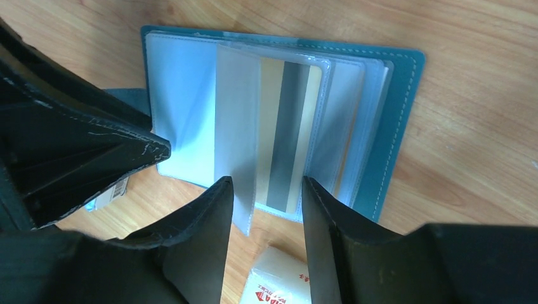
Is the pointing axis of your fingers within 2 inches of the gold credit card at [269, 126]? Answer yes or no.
yes
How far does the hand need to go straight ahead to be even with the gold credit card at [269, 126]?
The gold credit card at [269, 126] is 2.0 centimeters ahead.
